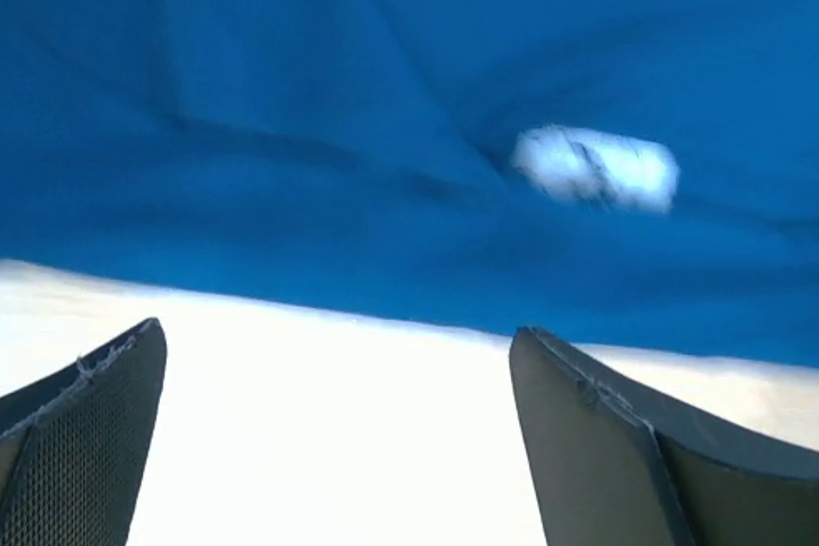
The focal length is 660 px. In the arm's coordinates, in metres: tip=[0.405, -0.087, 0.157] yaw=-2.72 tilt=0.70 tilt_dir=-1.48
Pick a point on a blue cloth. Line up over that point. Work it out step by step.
Blue cloth: at (235, 74)
Going straight down, the gripper lands at: (258, 229)
Error right in the image ≈ -0.007 m
Error up in the image ≈ 0.065 m
Image right, in the arm's axes = (cos(yaw), sin(yaw)) = (cos(-2.72), sin(-2.72)) = (-0.912, -0.409)
Image up, in the arm's axes = (-sin(yaw), cos(yaw)) = (0.409, -0.912)
Move = error right · image right + error up · image up = -0.007 · (-0.912, -0.409) + 0.065 · (0.409, -0.912) = (0.033, -0.056) m
Target = tip + move = (0.405, -0.087) + (0.033, -0.056) = (0.438, -0.143) m
Length of the move = √(0.033² + (-0.056)²) = 0.065 m
Lined up before the move (within 0.02 m)? 0.065 ≥ 0.02, so no
